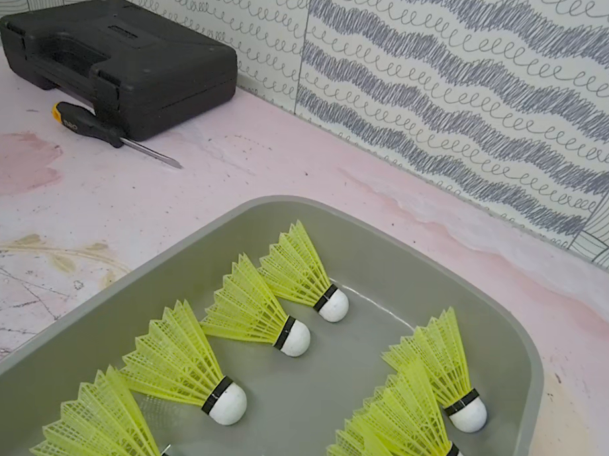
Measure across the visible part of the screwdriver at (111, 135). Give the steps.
Real size ≈ 15.0 cm
Endpoints: (53, 107), (177, 168)
Apparent size = √((177 - 53)² + (168 - 107)²) = 138 px
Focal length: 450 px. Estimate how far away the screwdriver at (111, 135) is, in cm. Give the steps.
Distance = focal length × real size / apparent size = 450 × 15.0 / 138 = 48.9 cm
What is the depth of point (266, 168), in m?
0.526
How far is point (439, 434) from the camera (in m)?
0.285
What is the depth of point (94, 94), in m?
0.497
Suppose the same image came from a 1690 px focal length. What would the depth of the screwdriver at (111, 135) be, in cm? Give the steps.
Distance = focal length × real size / apparent size = 1690 × 15.0 / 138 = 183.7 cm
